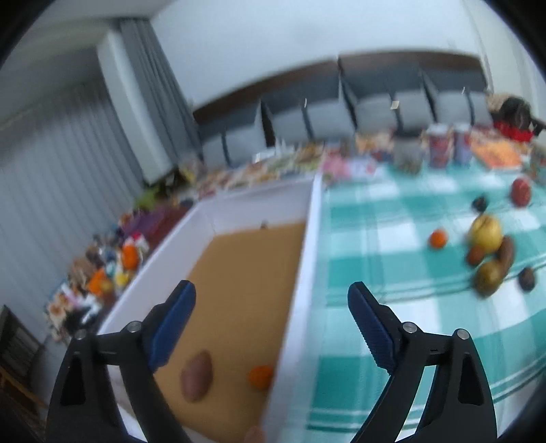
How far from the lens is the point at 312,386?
0.612ft

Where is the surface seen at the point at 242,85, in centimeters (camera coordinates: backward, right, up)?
(-135.7, -21.4, 107.8)

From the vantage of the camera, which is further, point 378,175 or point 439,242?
point 378,175

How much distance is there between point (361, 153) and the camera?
35.59 inches

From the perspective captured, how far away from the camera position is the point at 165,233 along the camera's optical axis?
89.9 cm

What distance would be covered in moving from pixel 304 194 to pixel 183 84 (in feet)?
6.150

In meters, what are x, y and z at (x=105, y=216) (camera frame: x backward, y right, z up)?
(-2.227, -2.248, 0.122)

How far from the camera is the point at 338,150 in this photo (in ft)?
3.385

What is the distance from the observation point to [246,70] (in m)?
1.322

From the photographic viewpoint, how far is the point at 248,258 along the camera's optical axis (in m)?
0.420

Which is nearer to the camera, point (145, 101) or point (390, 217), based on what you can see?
point (390, 217)

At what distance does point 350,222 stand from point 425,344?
1.233ft

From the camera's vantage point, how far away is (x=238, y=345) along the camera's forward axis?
0.263 metres

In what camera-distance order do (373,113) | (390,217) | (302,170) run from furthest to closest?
(373,113), (302,170), (390,217)

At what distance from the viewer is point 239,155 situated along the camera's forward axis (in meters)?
1.429

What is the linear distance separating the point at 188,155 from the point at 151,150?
0.409 m

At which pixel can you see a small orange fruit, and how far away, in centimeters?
[260, 377], 19.8 centimeters

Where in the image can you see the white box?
(300,272)

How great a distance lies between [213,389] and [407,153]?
641 mm
